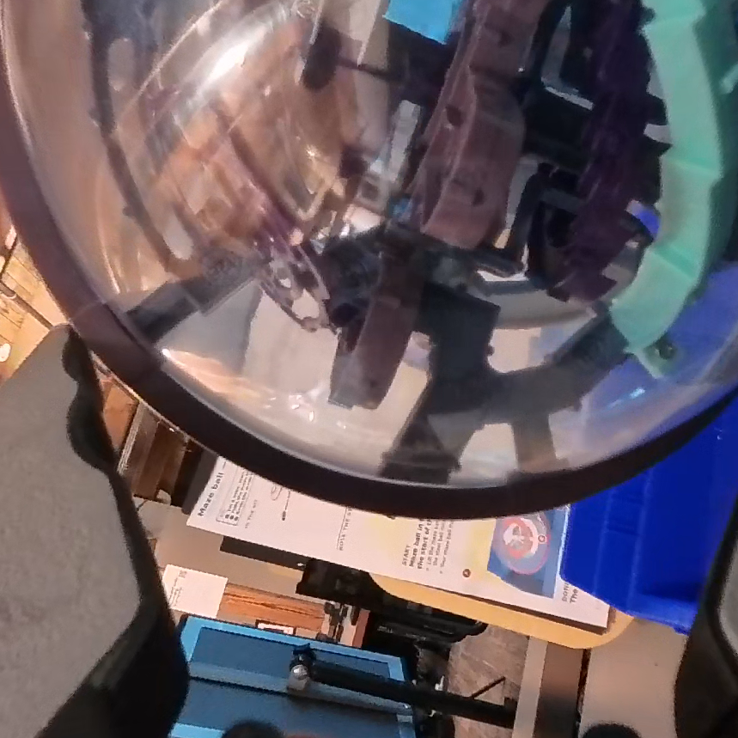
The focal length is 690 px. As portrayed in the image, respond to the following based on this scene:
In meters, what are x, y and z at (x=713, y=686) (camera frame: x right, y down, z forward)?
(0.035, 0.032, 0.067)

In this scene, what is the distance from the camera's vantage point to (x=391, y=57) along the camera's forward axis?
0.300ft

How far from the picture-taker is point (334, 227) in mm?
98

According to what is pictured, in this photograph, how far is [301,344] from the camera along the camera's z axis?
0.105 metres

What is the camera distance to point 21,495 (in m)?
0.090

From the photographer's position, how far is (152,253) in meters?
0.106

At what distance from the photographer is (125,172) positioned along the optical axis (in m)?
0.104

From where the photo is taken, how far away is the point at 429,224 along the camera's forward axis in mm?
94

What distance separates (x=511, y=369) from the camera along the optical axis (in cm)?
10.3

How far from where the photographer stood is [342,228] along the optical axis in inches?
3.85

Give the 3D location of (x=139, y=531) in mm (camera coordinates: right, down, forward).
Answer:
(-26, 19, 84)
